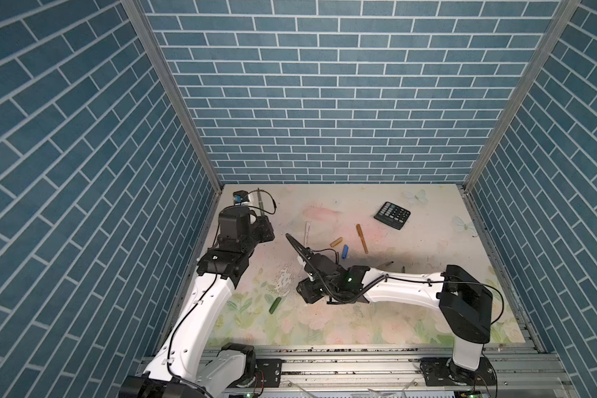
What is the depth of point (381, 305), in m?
0.881
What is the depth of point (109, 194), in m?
0.656
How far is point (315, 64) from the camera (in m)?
0.853
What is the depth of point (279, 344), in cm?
81.0
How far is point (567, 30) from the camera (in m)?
0.757
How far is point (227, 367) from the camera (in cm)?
57.0
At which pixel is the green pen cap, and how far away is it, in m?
(272, 307), 0.871 m
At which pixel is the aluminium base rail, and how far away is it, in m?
(285, 381), 0.740 m
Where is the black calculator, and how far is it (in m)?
(394, 215), 1.100 m
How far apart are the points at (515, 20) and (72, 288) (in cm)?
133.0
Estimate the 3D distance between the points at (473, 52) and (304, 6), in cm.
53.9
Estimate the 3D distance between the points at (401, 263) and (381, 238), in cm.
12.8
